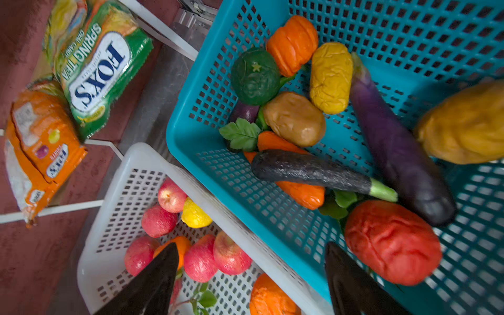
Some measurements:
> In 'from the camera, the rough red round fruit at (394, 242) is on the ___ of the yellow fruit at (197, 219)', which option is incorrect, right or left?
(1) left
(2) right
(1) left
> From the camera's view, to sweep the rough red round fruit at (394, 242) away from the gripper, do you sweep to the right?
(1) yes
(2) no
(1) yes
> If the camera faces along -z, as in OpenGL, which would have the larger z coordinate, the rough red round fruit at (394, 242) or the yellow fruit at (197, 219)?
(1) the yellow fruit
(2) the rough red round fruit
(2) the rough red round fruit
